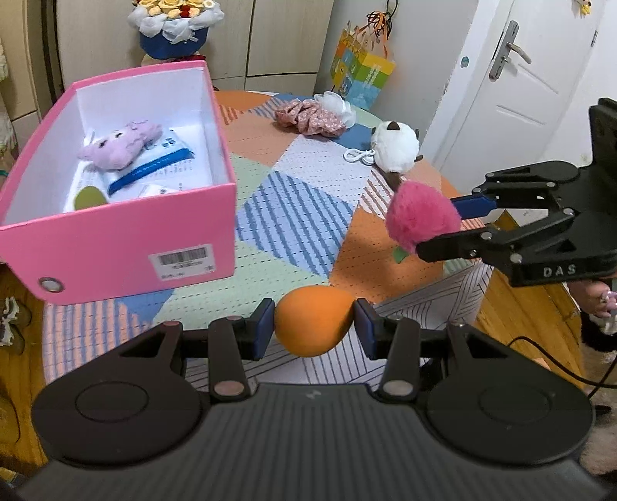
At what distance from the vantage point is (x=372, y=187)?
1.266 ft

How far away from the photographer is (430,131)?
2.497 feet

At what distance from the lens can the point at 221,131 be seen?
0.212 m

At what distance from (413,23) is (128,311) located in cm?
96.3

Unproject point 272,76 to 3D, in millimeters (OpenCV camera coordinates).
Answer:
(-162, -660, 1048)

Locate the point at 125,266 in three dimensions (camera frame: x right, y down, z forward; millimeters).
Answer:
(-140, 23, 184)

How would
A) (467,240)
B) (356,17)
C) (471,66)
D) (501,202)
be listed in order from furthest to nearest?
(356,17) > (471,66) > (501,202) > (467,240)

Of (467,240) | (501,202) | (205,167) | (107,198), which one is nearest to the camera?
(467,240)

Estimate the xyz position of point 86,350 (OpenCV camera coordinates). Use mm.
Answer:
(-186, 95, 170)

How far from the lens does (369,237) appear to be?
32.1 centimetres

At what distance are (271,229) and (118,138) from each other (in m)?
0.207

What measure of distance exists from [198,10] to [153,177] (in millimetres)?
556

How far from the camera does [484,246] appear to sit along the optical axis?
5.72 inches

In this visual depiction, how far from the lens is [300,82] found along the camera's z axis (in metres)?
1.139

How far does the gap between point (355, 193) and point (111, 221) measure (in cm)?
29.1

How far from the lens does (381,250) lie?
12.30 inches

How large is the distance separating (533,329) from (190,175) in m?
1.537

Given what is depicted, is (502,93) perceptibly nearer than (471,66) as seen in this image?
No

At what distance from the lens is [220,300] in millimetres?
235

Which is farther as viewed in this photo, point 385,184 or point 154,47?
point 154,47

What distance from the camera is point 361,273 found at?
28.6cm

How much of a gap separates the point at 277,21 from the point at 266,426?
3.880ft

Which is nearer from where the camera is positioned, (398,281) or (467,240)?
(467,240)
